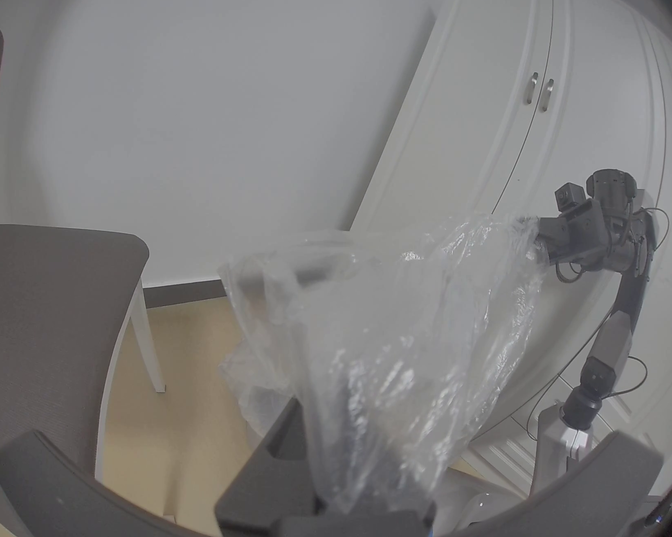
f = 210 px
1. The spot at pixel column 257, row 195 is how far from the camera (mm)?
Approximately 682 mm.
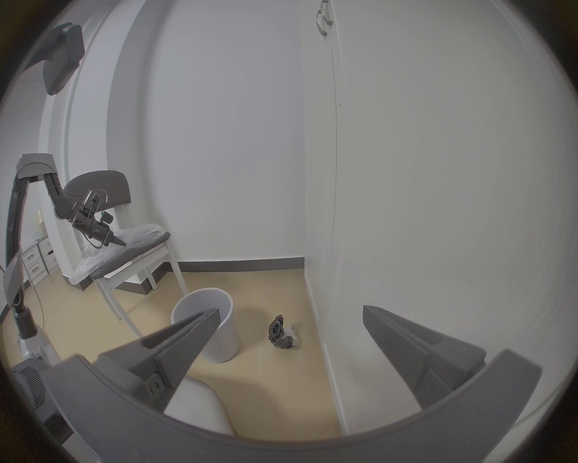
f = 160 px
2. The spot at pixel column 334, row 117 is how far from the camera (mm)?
Approximately 276 mm.
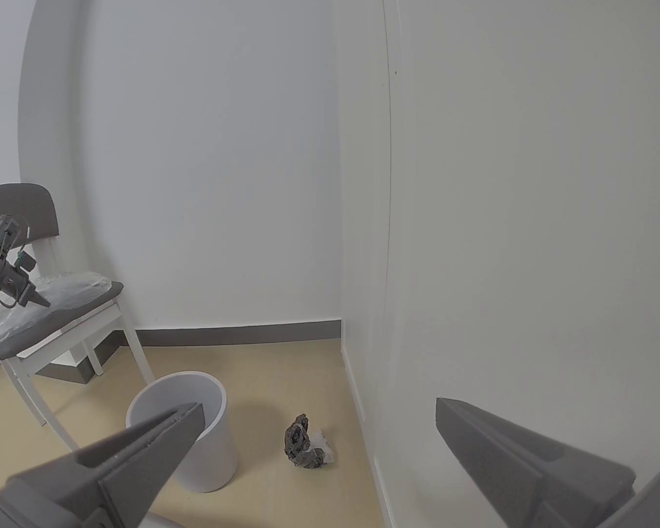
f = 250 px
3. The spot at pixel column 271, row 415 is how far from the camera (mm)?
Approximately 682 mm.
